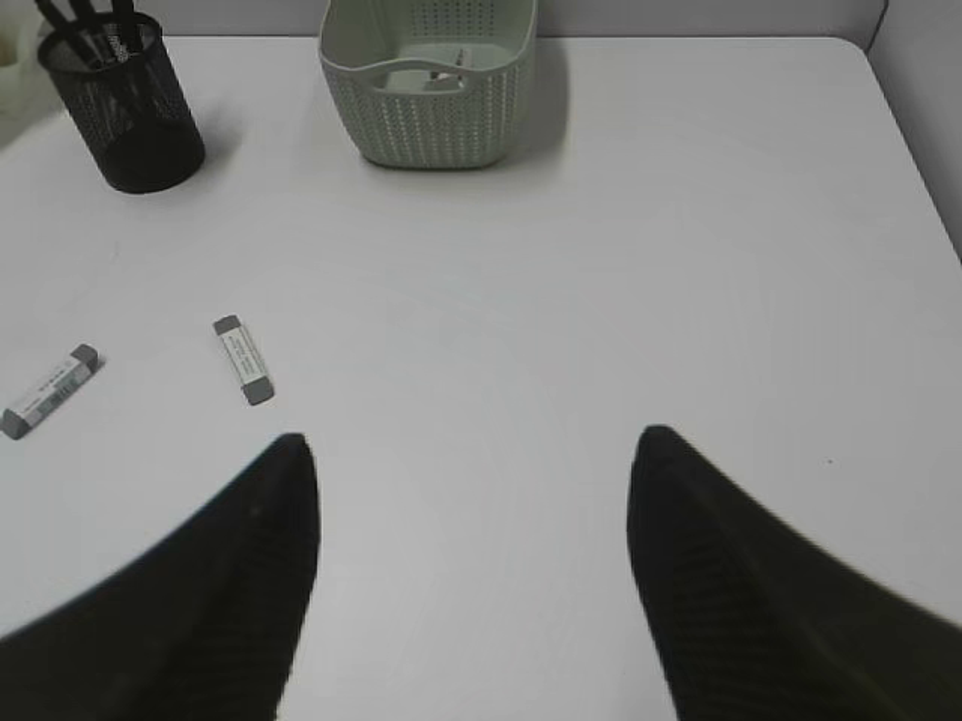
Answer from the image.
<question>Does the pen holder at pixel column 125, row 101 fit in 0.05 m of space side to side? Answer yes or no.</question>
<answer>no</answer>
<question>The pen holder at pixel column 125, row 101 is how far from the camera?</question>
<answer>~49.2 cm</answer>
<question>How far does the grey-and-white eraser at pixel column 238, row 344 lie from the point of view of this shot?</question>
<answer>~44.4 cm</answer>
